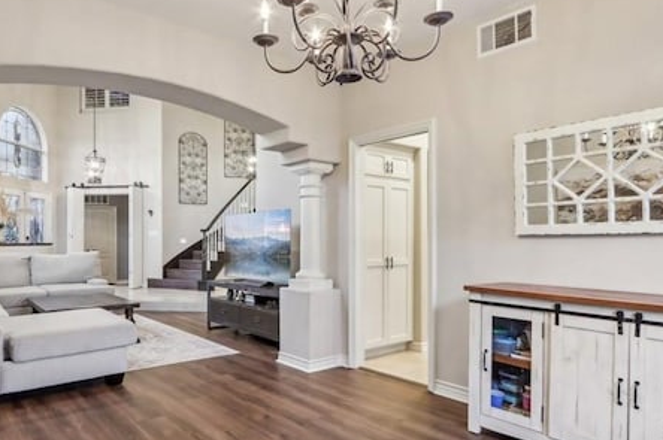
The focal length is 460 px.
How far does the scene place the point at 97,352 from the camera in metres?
3.57

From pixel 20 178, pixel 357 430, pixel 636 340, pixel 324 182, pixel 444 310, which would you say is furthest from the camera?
pixel 20 178

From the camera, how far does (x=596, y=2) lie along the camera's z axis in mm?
3128

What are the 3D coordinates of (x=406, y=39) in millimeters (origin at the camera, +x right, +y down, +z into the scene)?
(613, -1521, 4058)

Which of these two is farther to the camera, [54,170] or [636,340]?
[54,170]

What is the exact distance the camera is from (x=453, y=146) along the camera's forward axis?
3.78m

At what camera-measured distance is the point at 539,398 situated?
2.76 meters

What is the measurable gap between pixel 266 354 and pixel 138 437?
229cm

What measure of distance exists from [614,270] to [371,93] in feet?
8.22

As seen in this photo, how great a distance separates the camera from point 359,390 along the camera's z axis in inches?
149

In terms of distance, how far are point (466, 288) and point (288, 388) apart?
67.1 inches

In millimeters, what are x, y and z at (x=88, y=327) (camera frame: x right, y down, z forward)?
(-2017, 890, 3537)

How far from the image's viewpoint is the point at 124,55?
320 centimetres

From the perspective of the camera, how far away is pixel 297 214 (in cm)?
531

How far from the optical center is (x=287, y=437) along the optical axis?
2.79 meters

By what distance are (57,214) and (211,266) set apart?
425 cm

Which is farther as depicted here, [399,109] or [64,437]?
[399,109]

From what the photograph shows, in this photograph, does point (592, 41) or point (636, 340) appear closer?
point (636, 340)

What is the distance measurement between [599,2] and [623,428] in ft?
8.25

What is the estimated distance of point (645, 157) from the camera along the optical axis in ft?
9.44

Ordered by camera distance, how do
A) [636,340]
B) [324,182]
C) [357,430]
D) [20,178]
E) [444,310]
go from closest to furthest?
[636,340], [357,430], [444,310], [324,182], [20,178]

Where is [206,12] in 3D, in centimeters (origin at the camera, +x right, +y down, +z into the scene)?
(-93, -152, 338)

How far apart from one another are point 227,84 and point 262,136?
3.21 ft
